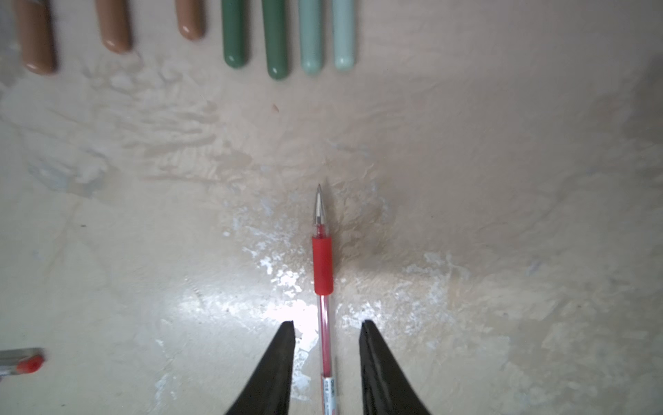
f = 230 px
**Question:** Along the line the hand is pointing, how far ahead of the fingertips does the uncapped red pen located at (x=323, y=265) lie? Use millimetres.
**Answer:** 34

